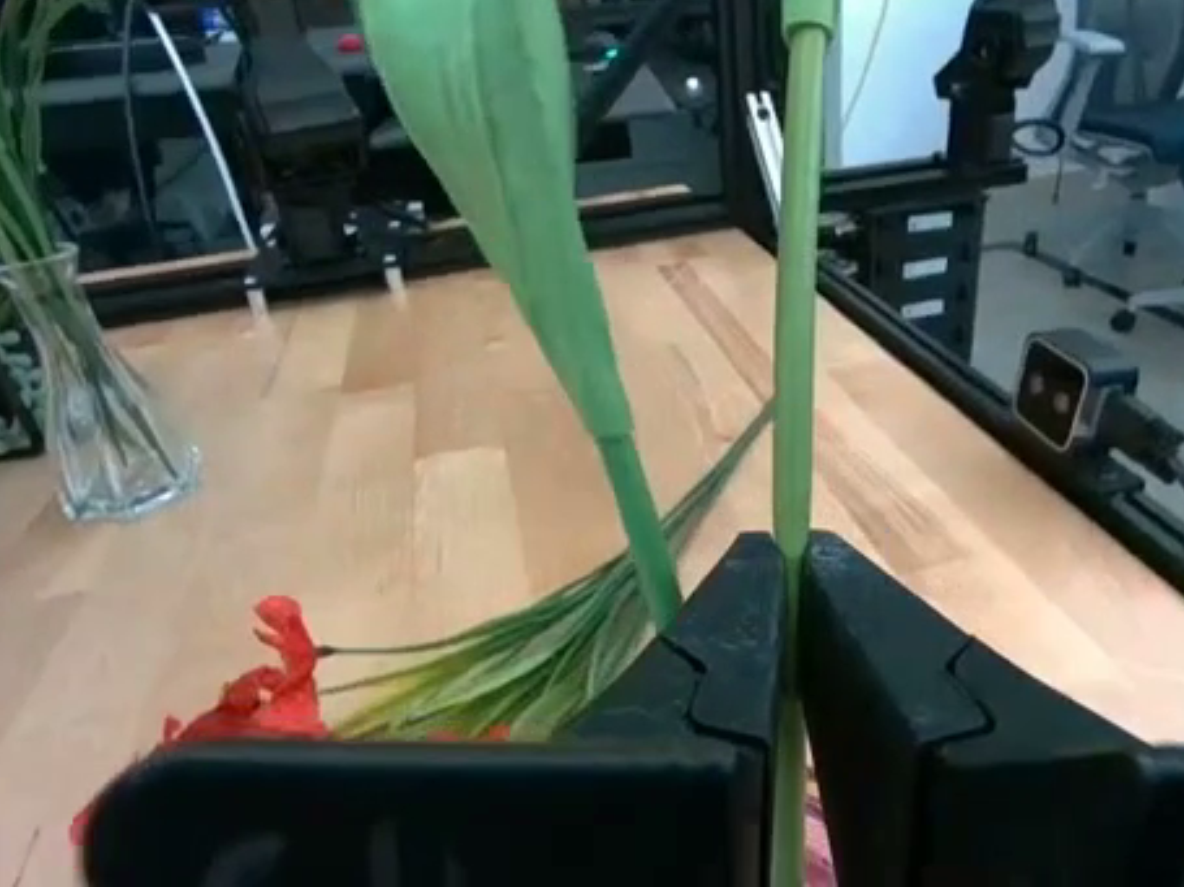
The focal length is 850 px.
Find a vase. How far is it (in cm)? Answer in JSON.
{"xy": [131, 466], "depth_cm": 41.4}
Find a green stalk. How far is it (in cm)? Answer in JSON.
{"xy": [807, 42], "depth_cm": 10.1}
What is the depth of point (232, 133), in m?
0.940
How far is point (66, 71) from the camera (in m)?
0.962
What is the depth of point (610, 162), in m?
1.023
